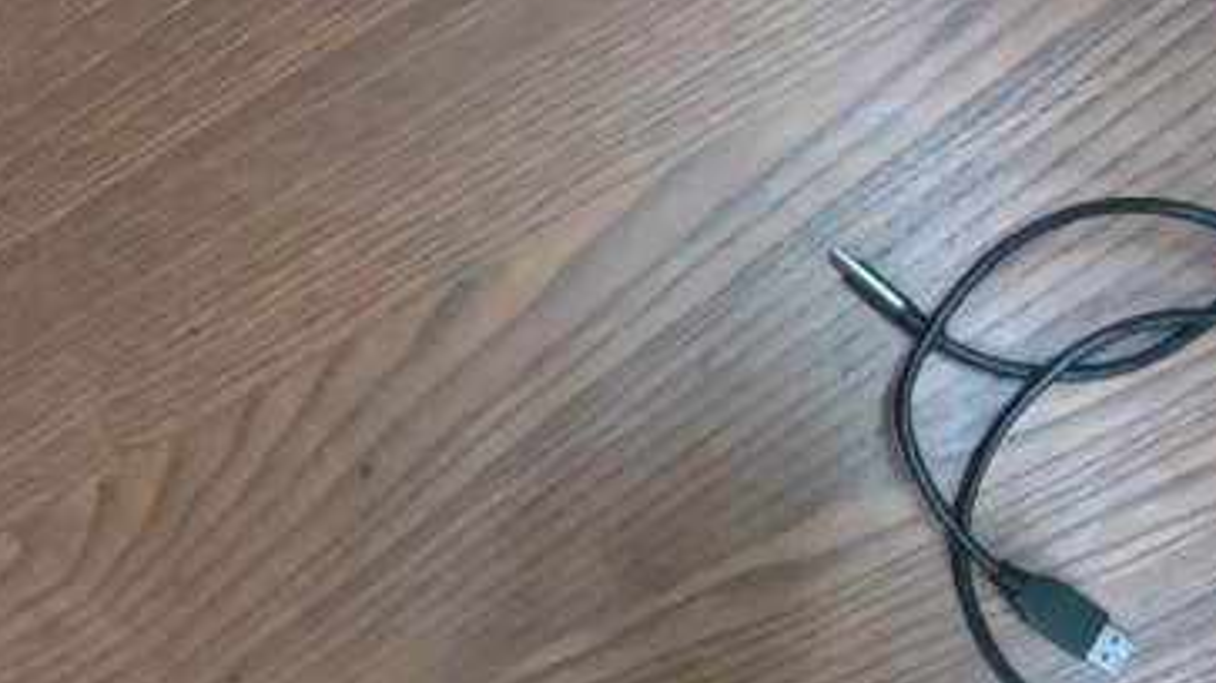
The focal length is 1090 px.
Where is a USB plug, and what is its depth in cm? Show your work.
Pixel: (1060, 614)
Opposite edges: (1002, 575), (1127, 658)
Size in pixels = sqrt((1127 - 1002)**2 + (658 - 575)**2) = 150 px
Actual size ~ 4.4 cm
Depth = focal length * actual size / size in pixels = 1090 * 4.4 / 150 = 32.0 cm
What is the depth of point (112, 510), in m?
0.373
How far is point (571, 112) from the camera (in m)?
0.355
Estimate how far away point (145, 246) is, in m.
0.375
